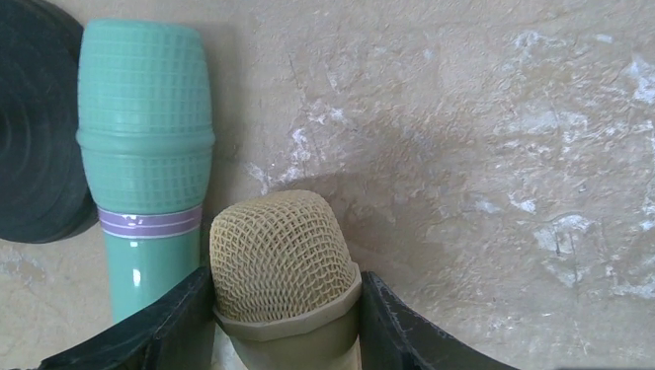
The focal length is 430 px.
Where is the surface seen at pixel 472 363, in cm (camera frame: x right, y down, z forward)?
(2.4, 3.0, 7.0)

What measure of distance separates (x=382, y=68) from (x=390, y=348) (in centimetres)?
9.8

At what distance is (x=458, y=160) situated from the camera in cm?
14.7

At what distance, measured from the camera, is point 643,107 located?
5.16 inches

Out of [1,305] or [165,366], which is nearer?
[165,366]

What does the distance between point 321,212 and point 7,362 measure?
8.74 inches

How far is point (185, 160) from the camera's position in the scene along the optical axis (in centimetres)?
14.1

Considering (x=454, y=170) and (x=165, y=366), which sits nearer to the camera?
(x=165, y=366)

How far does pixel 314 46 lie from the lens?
153 millimetres

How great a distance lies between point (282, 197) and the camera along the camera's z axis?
135mm

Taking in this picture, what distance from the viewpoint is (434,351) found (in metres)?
0.077

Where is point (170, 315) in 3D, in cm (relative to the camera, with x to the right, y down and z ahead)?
(-3.6, 3.0, 9.4)

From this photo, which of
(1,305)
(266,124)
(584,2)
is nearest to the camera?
(584,2)

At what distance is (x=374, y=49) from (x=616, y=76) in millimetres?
74

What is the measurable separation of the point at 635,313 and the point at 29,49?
0.240 m

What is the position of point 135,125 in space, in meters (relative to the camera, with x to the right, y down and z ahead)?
(-0.061, -0.019, 0.133)

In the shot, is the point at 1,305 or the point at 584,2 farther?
the point at 1,305

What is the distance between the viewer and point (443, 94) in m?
0.145

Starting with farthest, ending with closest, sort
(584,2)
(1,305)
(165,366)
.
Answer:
(1,305) → (584,2) → (165,366)

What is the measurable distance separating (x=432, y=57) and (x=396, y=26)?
1.6cm

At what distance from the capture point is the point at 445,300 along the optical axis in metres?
0.157

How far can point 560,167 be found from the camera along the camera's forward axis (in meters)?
0.139

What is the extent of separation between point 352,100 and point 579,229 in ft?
0.285
